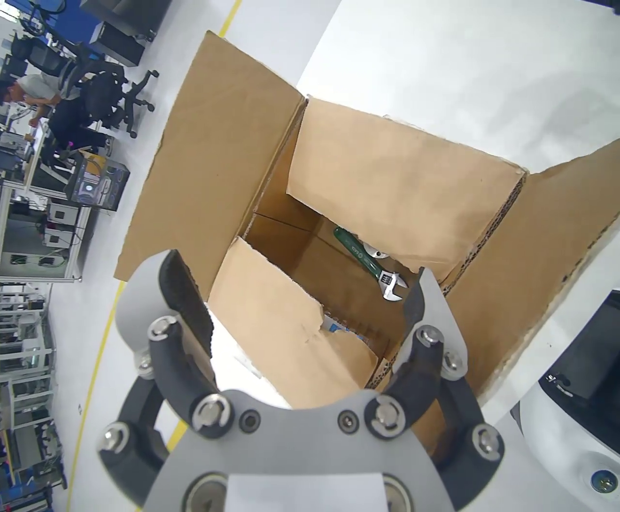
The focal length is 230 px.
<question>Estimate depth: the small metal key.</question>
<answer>I don't see a small metal key.</answer>
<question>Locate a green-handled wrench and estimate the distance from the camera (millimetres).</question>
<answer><370, 270>, 373 mm</answer>
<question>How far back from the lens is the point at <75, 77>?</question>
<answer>From the viewpoint of this photo, the point at <75, 77> is 1733 mm away.</answer>
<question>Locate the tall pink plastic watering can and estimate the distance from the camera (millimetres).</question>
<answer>The camera can't see the tall pink plastic watering can from here.</answer>
